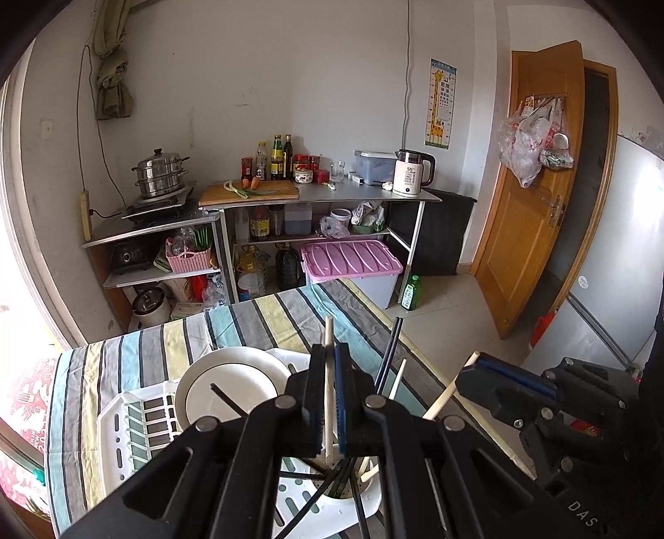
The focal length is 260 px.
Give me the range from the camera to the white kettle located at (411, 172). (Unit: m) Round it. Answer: 1.13 meters
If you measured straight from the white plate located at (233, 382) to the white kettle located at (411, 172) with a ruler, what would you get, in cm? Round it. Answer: 120 centimeters
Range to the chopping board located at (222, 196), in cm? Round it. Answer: 100 centimeters
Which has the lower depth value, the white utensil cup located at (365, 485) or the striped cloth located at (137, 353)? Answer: the white utensil cup
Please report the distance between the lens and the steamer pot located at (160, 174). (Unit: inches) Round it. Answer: 36 inches
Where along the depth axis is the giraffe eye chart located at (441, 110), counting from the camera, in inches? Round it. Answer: 54 inches
